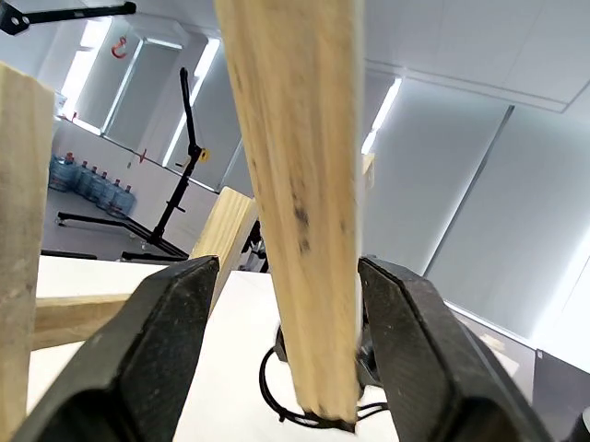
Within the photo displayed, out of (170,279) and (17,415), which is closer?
(170,279)

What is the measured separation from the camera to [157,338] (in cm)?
6.0

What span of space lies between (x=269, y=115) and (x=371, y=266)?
6.2cm

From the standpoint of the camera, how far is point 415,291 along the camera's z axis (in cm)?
7.0

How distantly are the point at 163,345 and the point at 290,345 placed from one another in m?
0.089

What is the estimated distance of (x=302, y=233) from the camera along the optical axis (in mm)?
111

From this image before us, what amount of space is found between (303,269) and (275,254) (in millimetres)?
14

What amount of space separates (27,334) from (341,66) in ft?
0.502

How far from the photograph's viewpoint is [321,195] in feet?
0.339

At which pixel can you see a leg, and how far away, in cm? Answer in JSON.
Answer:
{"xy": [305, 203], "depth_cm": 10.6}

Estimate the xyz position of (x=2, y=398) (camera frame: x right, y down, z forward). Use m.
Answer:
(-0.115, 0.062, 0.106)

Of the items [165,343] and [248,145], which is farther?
[248,145]

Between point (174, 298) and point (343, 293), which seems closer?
point (174, 298)

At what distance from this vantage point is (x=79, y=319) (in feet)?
0.507

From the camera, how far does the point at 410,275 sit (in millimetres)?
77

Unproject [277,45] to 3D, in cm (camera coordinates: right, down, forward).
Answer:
(-0.6, -6.1, 8.7)

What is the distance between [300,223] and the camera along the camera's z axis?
10.9 cm

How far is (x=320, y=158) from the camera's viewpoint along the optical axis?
99mm
